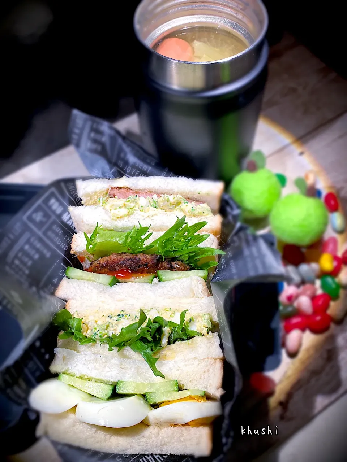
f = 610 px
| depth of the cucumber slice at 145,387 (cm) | 39.5 |
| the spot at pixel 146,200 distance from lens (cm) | 42.2 |
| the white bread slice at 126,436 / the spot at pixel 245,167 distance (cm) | 29.6 |
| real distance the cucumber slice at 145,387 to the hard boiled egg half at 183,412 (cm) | 2.9 |
